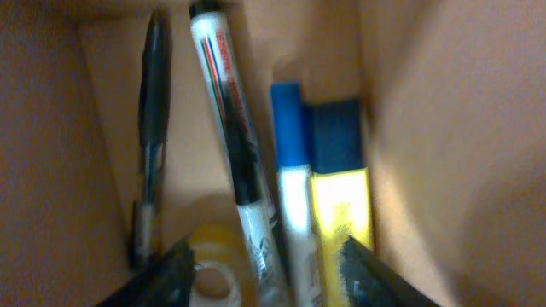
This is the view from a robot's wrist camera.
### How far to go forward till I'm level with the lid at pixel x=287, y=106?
50 millimeters

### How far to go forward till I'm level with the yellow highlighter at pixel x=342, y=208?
35 millimeters

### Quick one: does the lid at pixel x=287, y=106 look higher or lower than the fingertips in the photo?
higher

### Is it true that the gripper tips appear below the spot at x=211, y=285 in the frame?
no

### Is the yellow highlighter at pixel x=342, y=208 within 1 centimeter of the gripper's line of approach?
no

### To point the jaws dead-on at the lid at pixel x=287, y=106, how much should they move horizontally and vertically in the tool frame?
right by 7 millimeters and up by 38 millimeters

